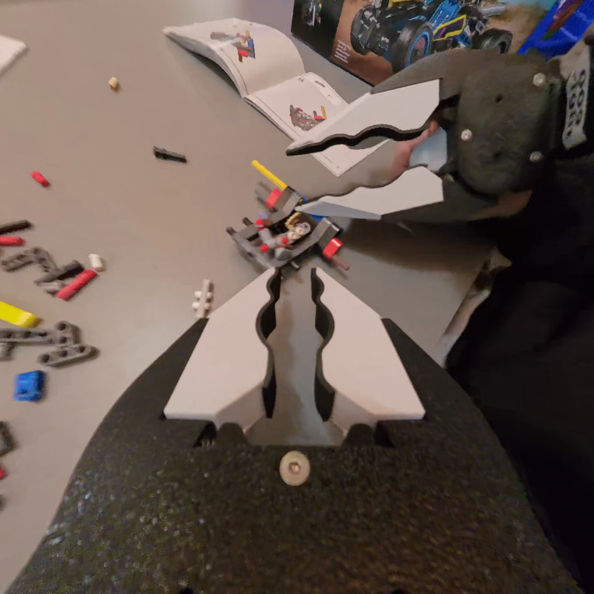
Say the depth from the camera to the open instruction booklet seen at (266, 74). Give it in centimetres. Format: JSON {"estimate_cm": 27.5}
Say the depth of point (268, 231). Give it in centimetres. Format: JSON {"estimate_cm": 17.9}
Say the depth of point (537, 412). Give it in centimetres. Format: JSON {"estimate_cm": 15.5}
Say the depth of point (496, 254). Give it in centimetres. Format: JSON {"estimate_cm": 26.1}
